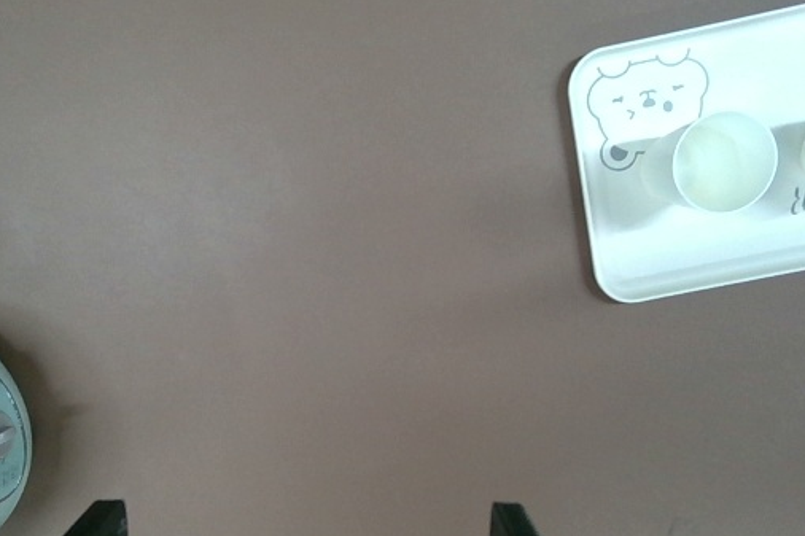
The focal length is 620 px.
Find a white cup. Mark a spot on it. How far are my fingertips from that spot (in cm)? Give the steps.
Where the fingertips would meet: pixel (308, 535), depth ≈ 16.4 cm
White cup: pixel (715, 164), depth ≈ 49.2 cm
Ahead = object depth - fingertip depth = 49.2 - 16.4 = 32.8 cm
Right of the fingertips ≈ 30.6 cm
Down from the fingertips ≈ -17.3 cm
Distance = sqrt(ahead^2 + right^2 + down^2) = sqrt(32.8^2 + 30.6^2 + (-17.3)^2) = 48.1 cm
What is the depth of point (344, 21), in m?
0.533
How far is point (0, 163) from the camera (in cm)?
56.4
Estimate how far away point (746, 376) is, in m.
0.564
